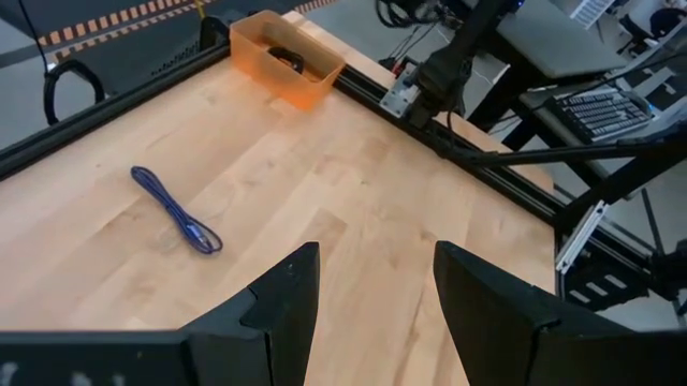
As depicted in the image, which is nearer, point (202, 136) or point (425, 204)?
point (202, 136)

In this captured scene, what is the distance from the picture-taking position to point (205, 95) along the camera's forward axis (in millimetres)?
556

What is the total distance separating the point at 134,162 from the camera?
0.44 meters

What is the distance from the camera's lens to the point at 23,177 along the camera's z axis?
381mm

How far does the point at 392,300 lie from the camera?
1.541 feet

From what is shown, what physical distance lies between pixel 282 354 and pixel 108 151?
0.48 metres

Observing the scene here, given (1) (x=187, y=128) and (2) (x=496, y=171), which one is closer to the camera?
(1) (x=187, y=128)

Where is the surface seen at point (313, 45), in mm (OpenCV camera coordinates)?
(-61, -285, 655)

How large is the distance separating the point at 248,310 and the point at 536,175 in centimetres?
85.4

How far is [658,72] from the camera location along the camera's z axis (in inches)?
111.31

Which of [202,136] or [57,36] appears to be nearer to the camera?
[202,136]

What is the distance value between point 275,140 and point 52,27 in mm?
1743

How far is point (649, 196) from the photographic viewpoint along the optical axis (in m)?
3.06

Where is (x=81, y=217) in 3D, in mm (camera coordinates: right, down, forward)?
(-294, 23, 381)

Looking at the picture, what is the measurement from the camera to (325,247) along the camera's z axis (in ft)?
1.57

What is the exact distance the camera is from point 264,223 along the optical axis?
0.47 meters

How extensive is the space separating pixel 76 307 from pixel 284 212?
0.25 metres

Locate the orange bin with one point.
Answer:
(269, 44)
